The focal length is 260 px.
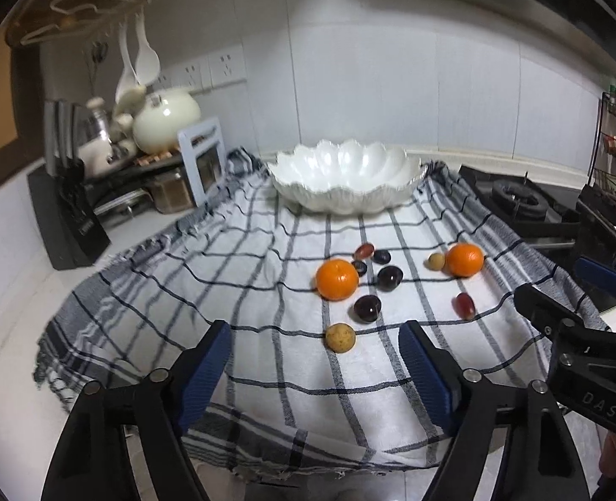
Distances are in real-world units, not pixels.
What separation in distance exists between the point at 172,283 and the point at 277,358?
0.195m

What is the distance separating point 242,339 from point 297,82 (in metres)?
0.528

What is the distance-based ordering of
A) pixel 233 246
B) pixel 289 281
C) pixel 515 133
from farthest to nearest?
1. pixel 515 133
2. pixel 233 246
3. pixel 289 281

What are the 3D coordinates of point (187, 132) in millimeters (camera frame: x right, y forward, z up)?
(-215, 392, 209)

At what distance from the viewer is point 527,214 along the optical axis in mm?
310

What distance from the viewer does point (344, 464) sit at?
144mm

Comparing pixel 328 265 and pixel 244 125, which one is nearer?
pixel 328 265

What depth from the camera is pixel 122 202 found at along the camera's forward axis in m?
0.463

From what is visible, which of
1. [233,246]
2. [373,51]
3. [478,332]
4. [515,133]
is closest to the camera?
[478,332]

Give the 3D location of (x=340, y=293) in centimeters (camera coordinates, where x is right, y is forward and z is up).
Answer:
(3.4, 26.1, -4.4)

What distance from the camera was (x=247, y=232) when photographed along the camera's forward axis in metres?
0.407

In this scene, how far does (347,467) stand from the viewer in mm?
143

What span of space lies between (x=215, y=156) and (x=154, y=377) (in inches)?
22.22

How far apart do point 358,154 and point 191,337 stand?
1.614ft

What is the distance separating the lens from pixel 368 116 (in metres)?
0.532

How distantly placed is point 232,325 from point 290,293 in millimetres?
72

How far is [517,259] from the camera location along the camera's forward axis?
0.856 feet

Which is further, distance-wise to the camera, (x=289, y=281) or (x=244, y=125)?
(x=244, y=125)

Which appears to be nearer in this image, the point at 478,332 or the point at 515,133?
the point at 478,332

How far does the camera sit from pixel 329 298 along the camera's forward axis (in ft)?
0.904

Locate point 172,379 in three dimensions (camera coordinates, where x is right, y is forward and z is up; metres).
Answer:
(-0.044, 0.068, -0.041)

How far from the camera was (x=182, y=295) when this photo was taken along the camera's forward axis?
298 millimetres

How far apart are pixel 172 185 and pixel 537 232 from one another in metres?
0.654
